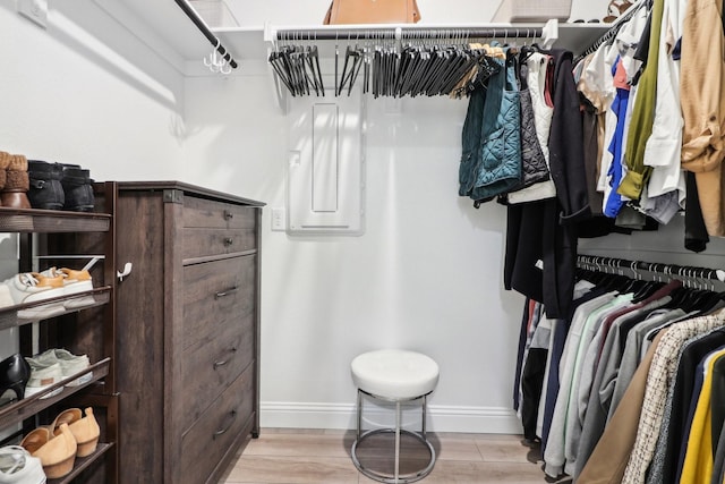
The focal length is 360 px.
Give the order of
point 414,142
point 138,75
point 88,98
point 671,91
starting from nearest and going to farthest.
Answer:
point 671,91 < point 88,98 < point 138,75 < point 414,142

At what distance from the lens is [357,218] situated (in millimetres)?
1905

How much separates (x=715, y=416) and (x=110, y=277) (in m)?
1.59

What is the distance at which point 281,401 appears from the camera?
1976 millimetres

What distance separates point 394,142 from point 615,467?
5.17ft

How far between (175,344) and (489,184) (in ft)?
4.13

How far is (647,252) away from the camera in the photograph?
5.52ft

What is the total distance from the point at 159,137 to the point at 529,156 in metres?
1.67

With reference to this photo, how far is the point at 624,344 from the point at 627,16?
120 cm

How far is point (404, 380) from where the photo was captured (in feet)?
4.92

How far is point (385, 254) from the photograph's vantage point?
1938mm

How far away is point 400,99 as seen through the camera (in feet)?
6.21

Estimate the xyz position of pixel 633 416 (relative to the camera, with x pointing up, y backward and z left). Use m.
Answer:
(-0.51, -1.06, -0.79)

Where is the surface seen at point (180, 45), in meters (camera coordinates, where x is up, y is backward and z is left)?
(0.96, -1.77, 0.89)

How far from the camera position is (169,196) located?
1.05 meters

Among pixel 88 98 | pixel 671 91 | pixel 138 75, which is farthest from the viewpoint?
pixel 138 75

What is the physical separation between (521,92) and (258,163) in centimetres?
131

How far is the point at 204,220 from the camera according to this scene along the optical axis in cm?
126

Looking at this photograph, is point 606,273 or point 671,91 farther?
point 606,273

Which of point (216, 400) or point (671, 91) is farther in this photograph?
point (216, 400)

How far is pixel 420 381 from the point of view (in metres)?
1.51

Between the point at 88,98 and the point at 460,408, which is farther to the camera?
the point at 460,408

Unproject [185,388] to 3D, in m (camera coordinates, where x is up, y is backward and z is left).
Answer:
(-0.47, -1.16, 0.57)
